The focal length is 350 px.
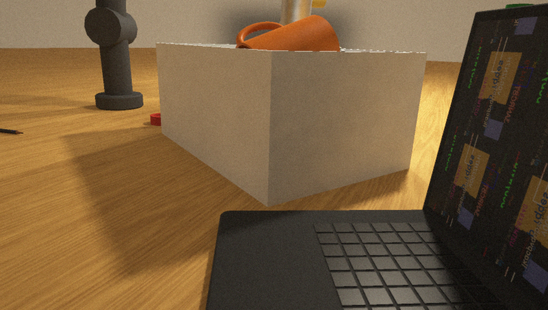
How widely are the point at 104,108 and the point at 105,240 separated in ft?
2.15

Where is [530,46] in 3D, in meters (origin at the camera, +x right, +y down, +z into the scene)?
(0.185, -0.078, 0.255)

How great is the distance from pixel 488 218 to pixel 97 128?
0.70 meters

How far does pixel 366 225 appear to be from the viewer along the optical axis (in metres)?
0.34

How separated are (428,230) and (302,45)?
241 mm

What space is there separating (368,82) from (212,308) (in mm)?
323

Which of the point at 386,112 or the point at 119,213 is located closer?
the point at 119,213

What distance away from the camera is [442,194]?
347 millimetres

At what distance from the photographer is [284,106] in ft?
1.24

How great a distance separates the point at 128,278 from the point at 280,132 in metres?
0.20

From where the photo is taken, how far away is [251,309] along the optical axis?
0.760 feet

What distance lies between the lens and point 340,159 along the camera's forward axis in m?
0.45

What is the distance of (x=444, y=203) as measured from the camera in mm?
342

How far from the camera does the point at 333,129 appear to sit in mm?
427

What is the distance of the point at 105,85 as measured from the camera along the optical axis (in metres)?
0.90

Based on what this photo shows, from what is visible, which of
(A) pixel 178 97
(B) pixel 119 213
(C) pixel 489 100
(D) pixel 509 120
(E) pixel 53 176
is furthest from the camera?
(A) pixel 178 97

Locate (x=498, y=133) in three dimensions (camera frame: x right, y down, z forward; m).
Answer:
(0.177, -0.017, 0.279)

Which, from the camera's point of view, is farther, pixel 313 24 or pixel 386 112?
pixel 386 112

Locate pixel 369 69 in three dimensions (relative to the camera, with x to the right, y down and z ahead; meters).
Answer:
(0.118, -0.105, 0.435)

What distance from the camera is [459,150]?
0.33m

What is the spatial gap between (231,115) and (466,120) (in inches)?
10.18

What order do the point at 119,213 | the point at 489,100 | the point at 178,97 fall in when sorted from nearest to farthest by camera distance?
the point at 489,100 < the point at 119,213 < the point at 178,97

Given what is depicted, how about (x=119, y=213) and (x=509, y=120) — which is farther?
(x=119, y=213)
